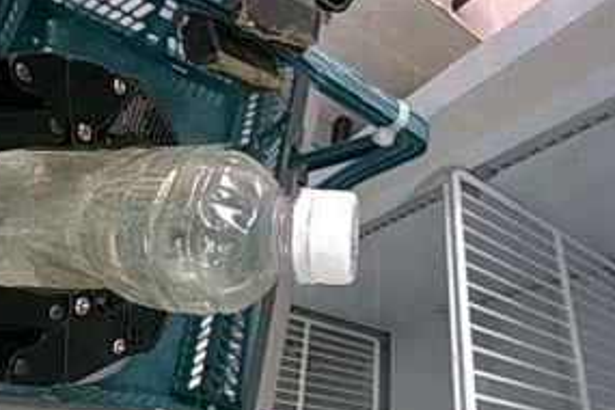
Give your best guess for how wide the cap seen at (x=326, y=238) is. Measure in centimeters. About 2.1 cm
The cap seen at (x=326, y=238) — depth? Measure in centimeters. About 13.8 cm
